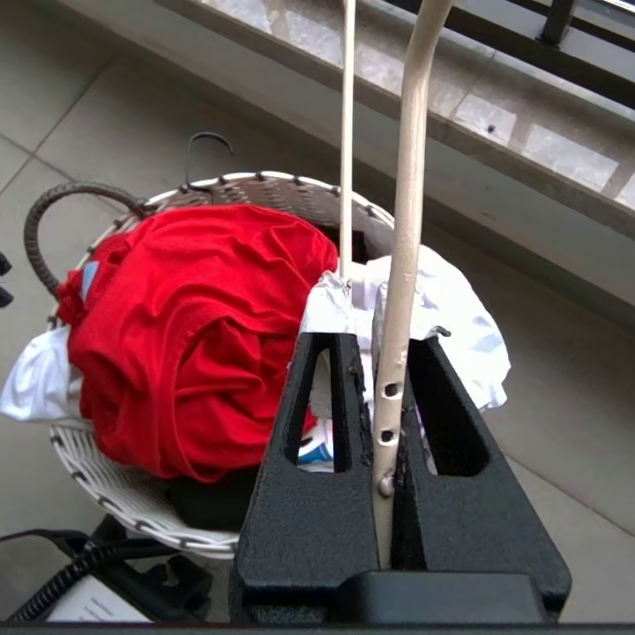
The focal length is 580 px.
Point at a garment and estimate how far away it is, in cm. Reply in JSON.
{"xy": [183, 320], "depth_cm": 43.1}
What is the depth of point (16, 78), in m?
1.060
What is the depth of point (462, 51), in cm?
61.3
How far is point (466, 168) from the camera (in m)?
0.657
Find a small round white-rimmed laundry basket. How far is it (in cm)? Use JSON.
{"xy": [129, 492], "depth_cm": 51.8}
